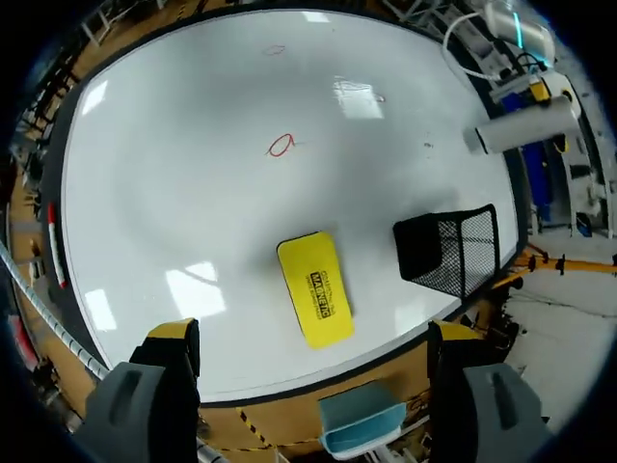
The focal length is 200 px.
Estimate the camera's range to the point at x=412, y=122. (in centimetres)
about 23.3 centimetres
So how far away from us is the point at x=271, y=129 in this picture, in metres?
about 0.191 metres
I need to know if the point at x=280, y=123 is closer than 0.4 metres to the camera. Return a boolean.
true
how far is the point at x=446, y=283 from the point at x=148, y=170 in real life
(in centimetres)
about 33.0 centimetres
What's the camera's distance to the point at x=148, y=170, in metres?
about 0.159 metres
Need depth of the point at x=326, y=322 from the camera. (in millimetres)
about 179 millimetres
